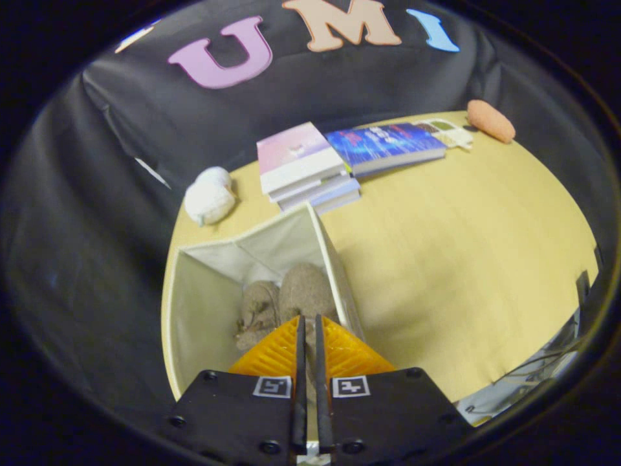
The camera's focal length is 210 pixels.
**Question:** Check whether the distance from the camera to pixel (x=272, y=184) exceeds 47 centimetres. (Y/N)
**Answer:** N.

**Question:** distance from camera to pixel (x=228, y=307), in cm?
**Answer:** About 28.5 centimetres.

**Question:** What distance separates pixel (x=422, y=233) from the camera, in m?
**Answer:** About 0.323 metres.

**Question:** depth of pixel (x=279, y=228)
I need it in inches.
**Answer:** About 8.9 inches.

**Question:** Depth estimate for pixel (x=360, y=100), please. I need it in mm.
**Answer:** About 617 millimetres.

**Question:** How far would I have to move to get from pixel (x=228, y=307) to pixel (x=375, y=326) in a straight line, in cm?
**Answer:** About 21.7 centimetres.

